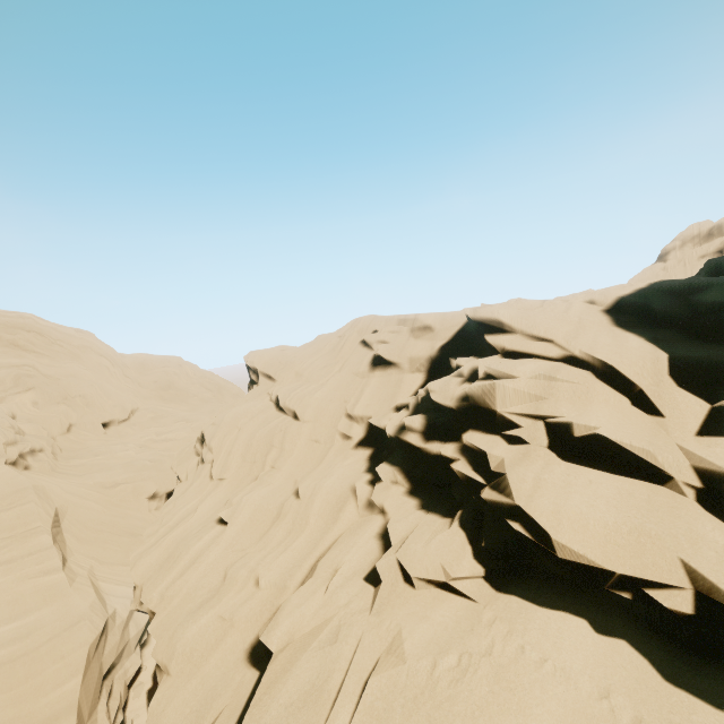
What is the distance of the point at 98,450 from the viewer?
28.1 m

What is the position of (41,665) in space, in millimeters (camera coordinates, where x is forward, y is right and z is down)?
(13578, -12029, 11393)

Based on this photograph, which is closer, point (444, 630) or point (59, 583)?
point (444, 630)

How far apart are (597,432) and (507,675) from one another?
2.64 metres

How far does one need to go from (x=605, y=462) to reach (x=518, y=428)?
107 centimetres

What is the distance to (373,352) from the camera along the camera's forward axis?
37.0 ft

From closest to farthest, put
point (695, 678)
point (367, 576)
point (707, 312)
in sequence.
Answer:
point (695, 678), point (367, 576), point (707, 312)

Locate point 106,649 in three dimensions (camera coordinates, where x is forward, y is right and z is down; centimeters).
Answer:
(1619, -1141, 1287)

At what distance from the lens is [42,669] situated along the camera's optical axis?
1352 centimetres

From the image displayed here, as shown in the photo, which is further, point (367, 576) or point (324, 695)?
point (367, 576)

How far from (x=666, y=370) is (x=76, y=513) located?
92.5 ft

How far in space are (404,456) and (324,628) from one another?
3489mm

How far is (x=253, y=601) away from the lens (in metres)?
6.19

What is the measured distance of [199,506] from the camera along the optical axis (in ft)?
32.0

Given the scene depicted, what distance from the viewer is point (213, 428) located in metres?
12.4

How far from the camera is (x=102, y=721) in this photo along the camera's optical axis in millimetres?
14516

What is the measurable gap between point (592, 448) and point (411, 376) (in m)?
5.26

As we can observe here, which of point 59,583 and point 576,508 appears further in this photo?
point 59,583

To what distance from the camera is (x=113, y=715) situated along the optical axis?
50.7 ft

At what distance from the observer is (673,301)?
6.27 m

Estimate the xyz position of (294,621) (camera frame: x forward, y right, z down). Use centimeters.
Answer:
(481, -89, 345)

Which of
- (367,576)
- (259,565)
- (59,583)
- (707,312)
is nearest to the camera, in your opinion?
(367,576)

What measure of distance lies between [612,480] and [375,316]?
33.1ft
